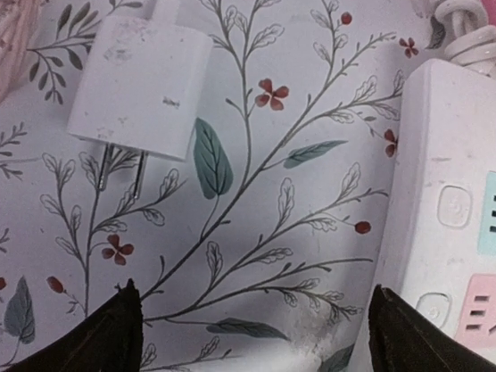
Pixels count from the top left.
> Swiping on a touchscreen showing this image from the white power strip straight over to the small white charger block at (137,95), would the swipe go right or left?
(a) right (b) left
(b)
> To stack the white power strip on top of the small white charger block at (137,95), which way across the picture must the white power strip be moved, left or right?
(a) right (b) left
(b)
